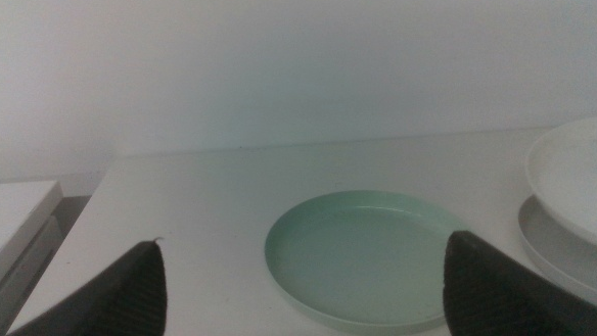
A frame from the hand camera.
Input: How far should the end effector advance along its axis to be level with the white bowl at 571,156 in inches? Tell me briefly.
Output: That'd be 13.0 inches.
Input: Is the white bowl at 571,156 to the gripper's left or to its right? Tell me briefly.
Output: The white bowl at 571,156? right.
